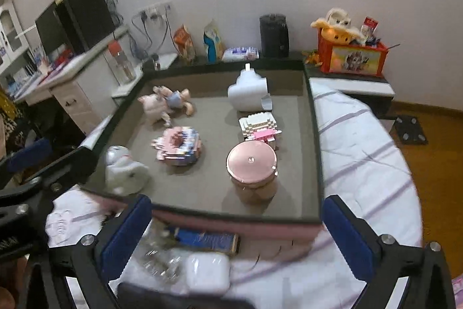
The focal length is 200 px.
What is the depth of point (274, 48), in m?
0.91
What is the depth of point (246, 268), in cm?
16.4
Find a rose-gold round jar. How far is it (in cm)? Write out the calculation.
Location: (251, 162)
Edge pixels: (228, 172), (276, 171)
Apparent size = √((276 − 228)² + (172 − 171)²) = 48 px
Actual size ≈ 4.1 cm
Depth = focal length × actual size / apparent size = 200 × 4.1 / 48 = 17.1 cm
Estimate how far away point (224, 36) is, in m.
1.04
